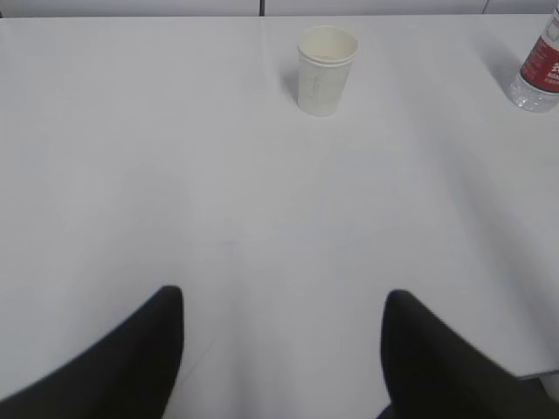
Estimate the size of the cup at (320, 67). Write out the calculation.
Real span ≈ 10.1 cm
Edges: (305, 111), (334, 27)
Span in pixels = √((334 − 305)² + (111 − 27)²) = 89 px
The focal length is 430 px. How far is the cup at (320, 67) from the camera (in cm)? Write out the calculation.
Depth = focal length × real span ÷ span in pixels = 430 × 10.1 ÷ 89 = 48.8 cm
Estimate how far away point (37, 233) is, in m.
0.39
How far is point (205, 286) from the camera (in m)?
0.37
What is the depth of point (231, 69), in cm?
57.8
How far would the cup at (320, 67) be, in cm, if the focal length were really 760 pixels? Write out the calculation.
Depth = focal length × real span ÷ span in pixels = 760 × 10.1 ÷ 89 = 86.2 cm
